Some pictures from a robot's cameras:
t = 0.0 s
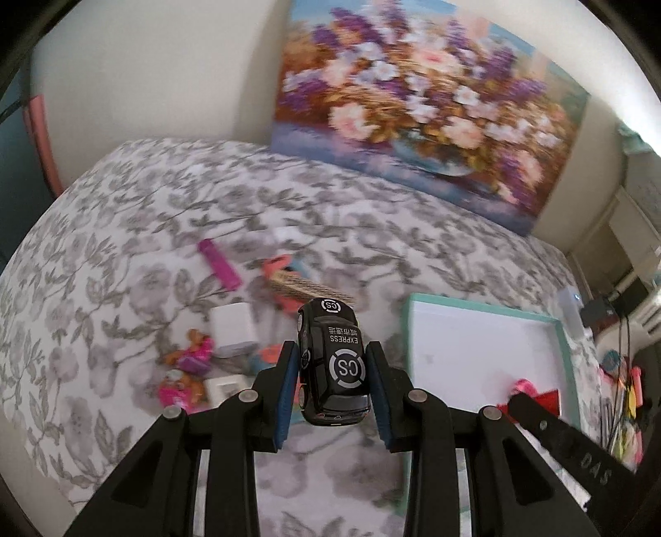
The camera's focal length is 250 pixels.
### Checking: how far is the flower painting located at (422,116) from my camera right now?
Roughly 0.353 metres.

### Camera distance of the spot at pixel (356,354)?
Around 0.115 metres.

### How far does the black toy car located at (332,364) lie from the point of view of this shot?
The black toy car located at (332,364) sits about 0.108 metres away.

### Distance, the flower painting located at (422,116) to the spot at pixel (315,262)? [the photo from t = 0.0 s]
0.325 metres or so.

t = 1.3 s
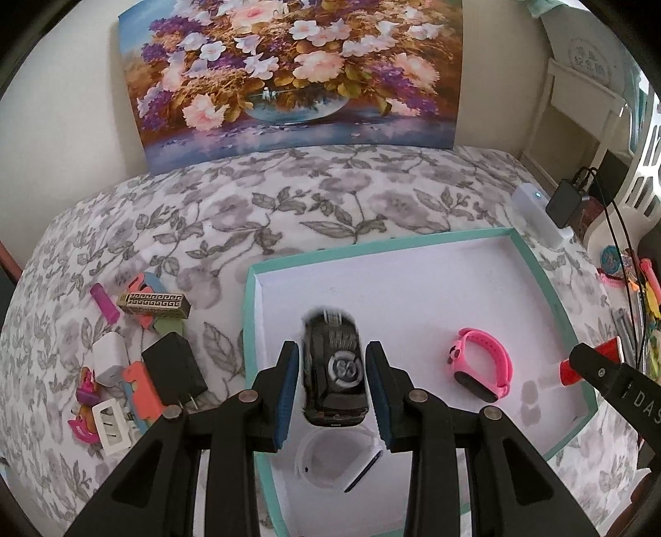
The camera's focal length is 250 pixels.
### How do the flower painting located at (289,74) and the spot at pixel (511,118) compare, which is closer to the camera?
Closer: the flower painting located at (289,74)

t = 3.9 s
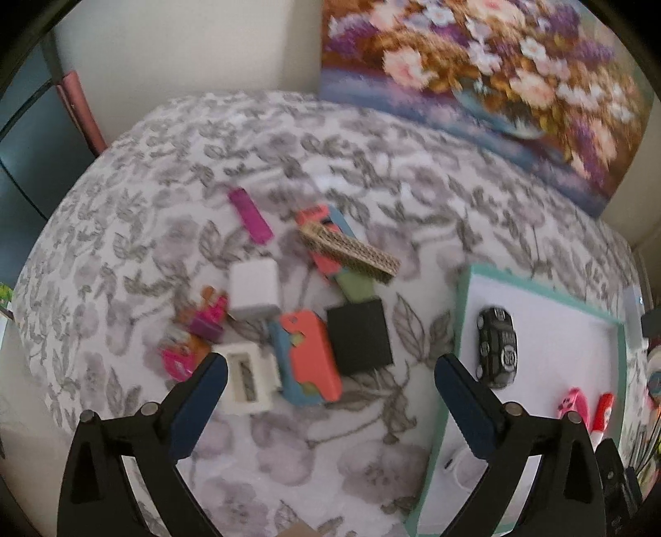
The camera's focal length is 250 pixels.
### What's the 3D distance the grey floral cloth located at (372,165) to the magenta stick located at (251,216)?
My estimate is 0.160 metres.

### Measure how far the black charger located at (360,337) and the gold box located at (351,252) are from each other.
It comes to 0.063 metres.

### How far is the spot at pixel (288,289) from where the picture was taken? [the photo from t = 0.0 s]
Looks like 0.236 metres.

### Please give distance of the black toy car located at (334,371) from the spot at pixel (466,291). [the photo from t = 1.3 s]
Estimated: 0.178 metres.

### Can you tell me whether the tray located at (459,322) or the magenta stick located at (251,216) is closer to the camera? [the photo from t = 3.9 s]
The tray is closer.

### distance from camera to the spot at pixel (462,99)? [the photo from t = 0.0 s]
Roughly 0.308 metres from the viewpoint.

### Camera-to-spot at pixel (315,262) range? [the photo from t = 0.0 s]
Approximately 0.305 metres.

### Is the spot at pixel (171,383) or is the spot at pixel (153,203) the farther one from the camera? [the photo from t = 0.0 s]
That would be the spot at pixel (153,203).

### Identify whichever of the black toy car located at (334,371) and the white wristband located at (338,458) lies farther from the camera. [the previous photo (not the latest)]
That's the white wristband.

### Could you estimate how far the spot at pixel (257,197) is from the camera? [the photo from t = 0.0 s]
I'd say 0.365 metres.

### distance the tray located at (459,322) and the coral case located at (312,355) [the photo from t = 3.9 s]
About 0.118 metres.

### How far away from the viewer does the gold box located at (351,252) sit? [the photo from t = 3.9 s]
It's 0.191 metres away.

